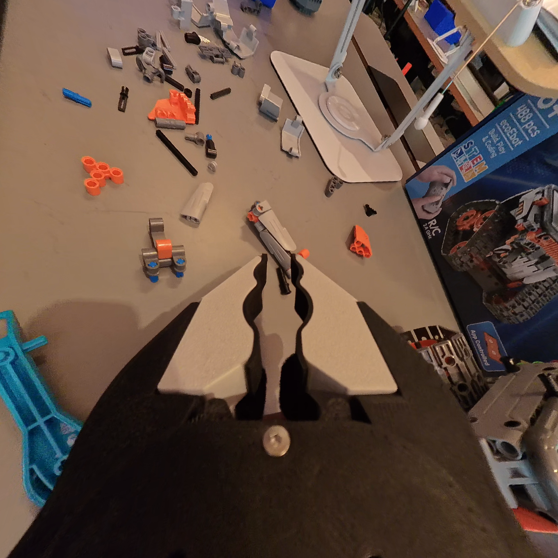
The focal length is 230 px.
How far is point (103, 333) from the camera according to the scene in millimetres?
132

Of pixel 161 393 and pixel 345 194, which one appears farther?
pixel 345 194

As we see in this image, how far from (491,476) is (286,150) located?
11.21 inches

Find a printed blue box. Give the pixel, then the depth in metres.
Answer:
(498,241), 0.260 metres

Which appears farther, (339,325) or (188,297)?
(188,297)

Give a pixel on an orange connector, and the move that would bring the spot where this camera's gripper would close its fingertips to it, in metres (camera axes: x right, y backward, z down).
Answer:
[101, 175], offset (-0.121, -0.006, -0.055)

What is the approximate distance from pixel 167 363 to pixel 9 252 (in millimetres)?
132

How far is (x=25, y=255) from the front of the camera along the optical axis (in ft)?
0.424

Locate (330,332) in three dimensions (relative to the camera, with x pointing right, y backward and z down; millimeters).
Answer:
(18, -81, 18)

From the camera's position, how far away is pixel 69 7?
20.3cm

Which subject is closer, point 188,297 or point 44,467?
point 44,467

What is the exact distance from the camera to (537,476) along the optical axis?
84 mm

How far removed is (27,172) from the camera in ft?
0.472

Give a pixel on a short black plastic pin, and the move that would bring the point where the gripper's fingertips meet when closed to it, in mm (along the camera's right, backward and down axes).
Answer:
(284, 280), offset (4, -41, 16)

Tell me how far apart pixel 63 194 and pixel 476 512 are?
224mm

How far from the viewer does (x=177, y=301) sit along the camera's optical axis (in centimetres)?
15.7

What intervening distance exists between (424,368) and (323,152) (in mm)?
292

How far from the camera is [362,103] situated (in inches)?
16.08

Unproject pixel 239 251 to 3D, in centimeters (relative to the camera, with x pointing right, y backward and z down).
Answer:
(-3.3, -19.2, -2.3)

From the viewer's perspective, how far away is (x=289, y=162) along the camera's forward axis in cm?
26.2

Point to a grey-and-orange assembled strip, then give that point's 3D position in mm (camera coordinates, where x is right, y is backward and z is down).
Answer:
[271, 232], at (-6, -191, -38)
